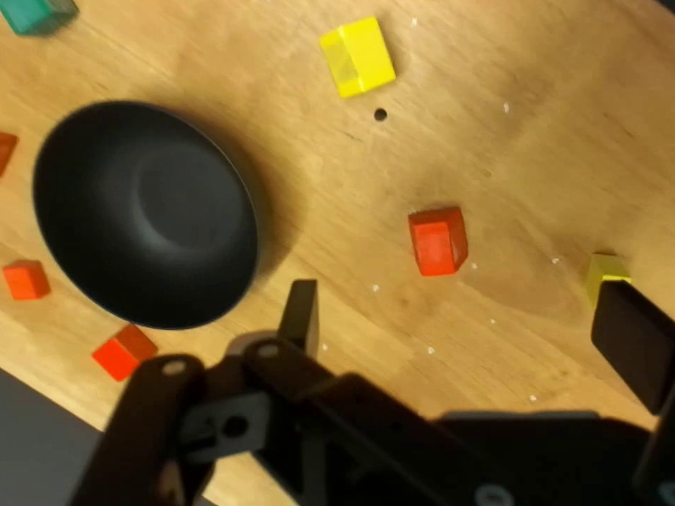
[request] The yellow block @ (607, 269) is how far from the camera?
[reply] approximately 0.337 metres
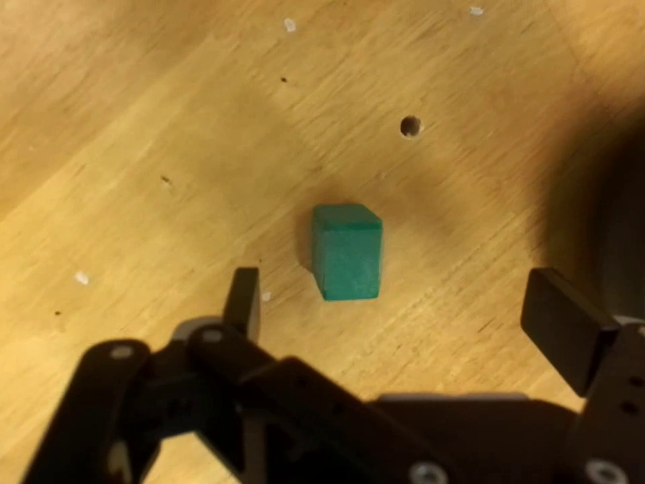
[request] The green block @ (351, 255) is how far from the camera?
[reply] approximately 0.188 metres
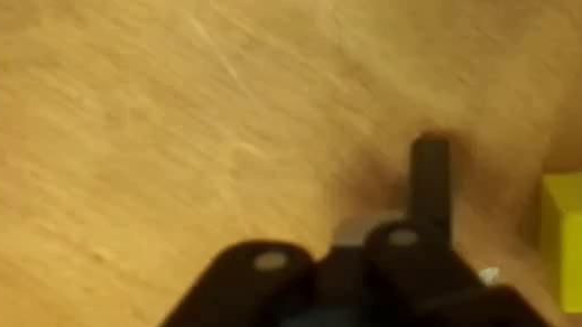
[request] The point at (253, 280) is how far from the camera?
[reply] approximately 0.113 metres
